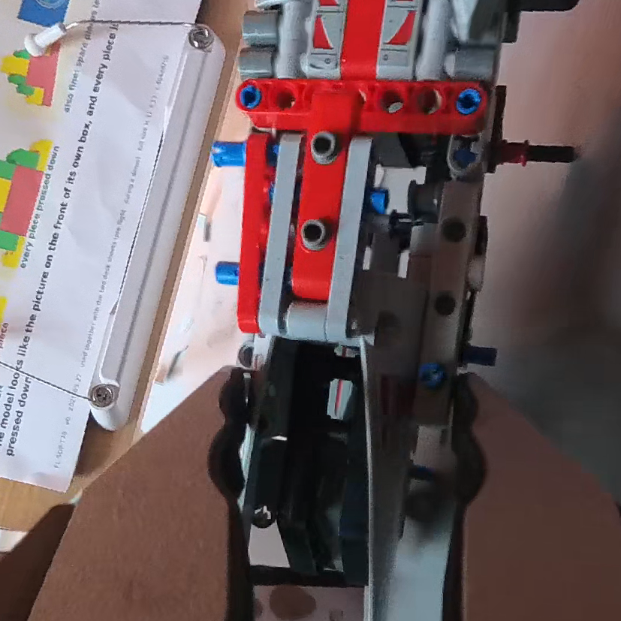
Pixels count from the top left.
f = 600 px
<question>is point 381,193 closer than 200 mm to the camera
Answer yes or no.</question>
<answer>Yes.</answer>
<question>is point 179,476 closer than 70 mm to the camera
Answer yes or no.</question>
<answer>No.</answer>
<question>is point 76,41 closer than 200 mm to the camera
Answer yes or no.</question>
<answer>No.</answer>
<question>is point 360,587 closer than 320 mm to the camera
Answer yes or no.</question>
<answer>Yes.</answer>
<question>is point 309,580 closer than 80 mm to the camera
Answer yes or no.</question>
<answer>No.</answer>
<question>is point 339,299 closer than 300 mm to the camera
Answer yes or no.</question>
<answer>Yes.</answer>
